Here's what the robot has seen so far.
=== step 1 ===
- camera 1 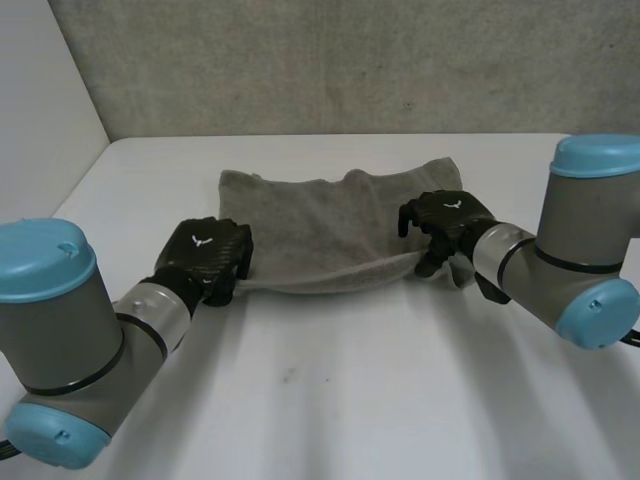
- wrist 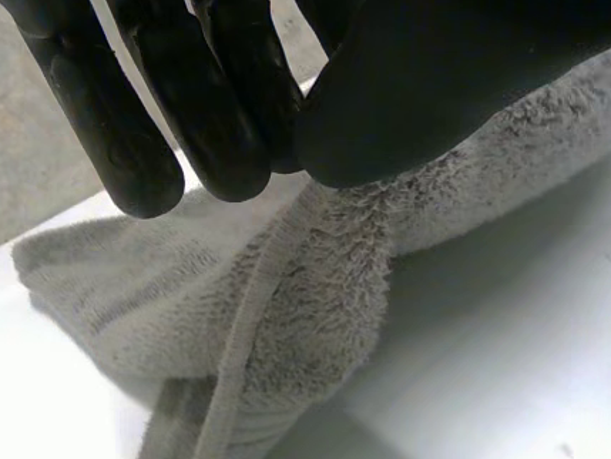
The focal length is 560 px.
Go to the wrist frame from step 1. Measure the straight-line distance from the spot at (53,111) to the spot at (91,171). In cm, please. 8.0 centimeters.
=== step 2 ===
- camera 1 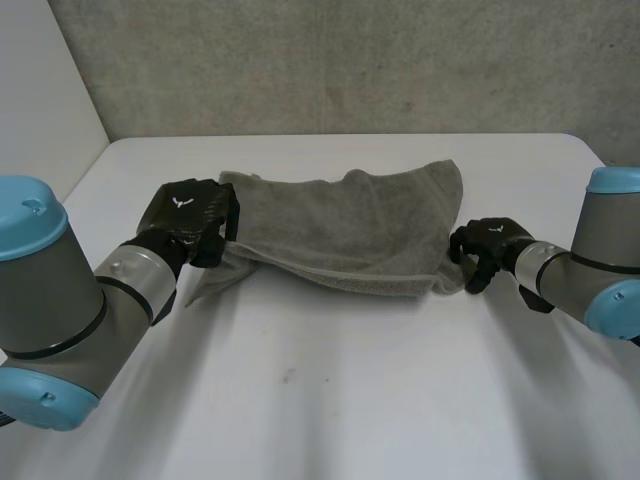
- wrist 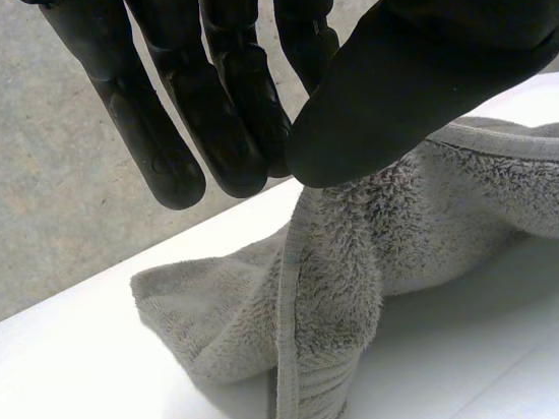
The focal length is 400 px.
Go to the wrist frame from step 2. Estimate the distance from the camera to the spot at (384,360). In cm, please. 27.3 centimeters.
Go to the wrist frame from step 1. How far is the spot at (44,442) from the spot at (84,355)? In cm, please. 6.6 centimeters.
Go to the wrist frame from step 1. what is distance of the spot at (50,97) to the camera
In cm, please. 61.8 centimeters.
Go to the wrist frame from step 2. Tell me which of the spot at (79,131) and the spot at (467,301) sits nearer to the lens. The spot at (467,301).
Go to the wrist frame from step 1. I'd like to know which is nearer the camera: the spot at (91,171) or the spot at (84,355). The spot at (84,355).
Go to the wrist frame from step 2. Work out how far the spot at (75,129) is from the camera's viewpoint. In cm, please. 59.2 centimeters.
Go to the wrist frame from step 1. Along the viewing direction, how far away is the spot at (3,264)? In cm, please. 56.8 centimeters.
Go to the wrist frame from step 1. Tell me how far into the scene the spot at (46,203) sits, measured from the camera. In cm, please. 64.1 centimeters.
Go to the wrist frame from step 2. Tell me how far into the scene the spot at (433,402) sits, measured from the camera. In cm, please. 23.4 centimeters.
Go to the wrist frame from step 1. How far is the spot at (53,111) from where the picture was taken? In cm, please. 62.3 centimeters.
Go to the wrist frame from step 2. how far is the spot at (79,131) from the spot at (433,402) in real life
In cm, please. 57.7 centimeters.
